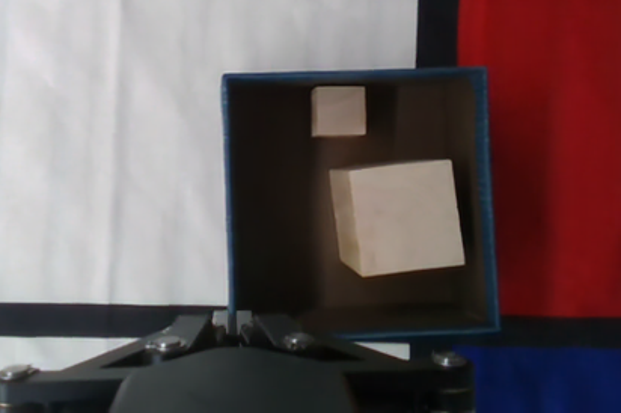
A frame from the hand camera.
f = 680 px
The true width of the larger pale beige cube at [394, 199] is 71 mm.
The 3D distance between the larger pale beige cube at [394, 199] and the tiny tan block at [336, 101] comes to 70 mm.
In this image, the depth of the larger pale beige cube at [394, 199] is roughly 378 mm.
